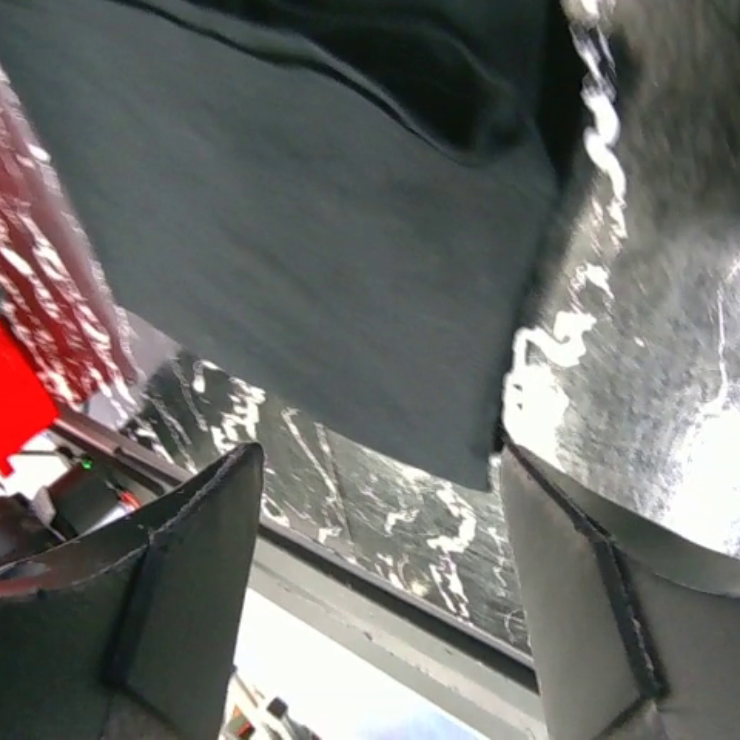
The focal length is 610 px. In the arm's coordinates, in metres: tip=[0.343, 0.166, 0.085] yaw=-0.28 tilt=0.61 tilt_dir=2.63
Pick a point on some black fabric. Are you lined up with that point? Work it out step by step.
Black fabric: at (321, 204)
Going straight down, the gripper lands at: (509, 307)
Gap right in the picture ≈ -0.067 m
Gap up in the picture ≈ 0.021 m
Picture right, in the arm's axes = (cos(yaw), sin(yaw)) = (cos(-0.28), sin(-0.28)) = (0.961, -0.276)
Picture up, in the arm's axes = (-sin(yaw), cos(yaw)) = (0.276, 0.961)
Move = gap right * picture right + gap up * picture up = -0.067 * (0.961, -0.276) + 0.021 * (0.276, 0.961) = (-0.059, 0.039) m
Goal = tip + move = (0.343, 0.166) + (-0.059, 0.039) = (0.284, 0.205) m
Length of the move = sqrt((-0.059)^2 + 0.039^2) = 0.071 m
Lined up (within 0.02 m)? 0.071 >= 0.02, so no
